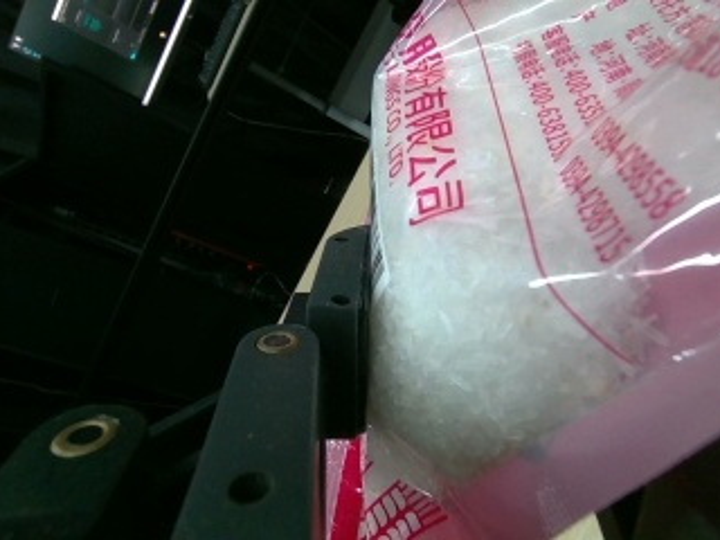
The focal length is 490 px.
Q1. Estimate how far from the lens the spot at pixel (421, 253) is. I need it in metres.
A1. approx. 0.07m

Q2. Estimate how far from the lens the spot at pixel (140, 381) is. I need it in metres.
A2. approx. 1.56m

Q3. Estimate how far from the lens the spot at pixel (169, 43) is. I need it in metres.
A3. approx. 1.54m

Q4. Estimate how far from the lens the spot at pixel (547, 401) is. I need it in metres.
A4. approx. 0.06m

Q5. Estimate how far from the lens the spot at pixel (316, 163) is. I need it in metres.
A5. approx. 1.81m

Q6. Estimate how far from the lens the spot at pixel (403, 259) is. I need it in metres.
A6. approx. 0.07m

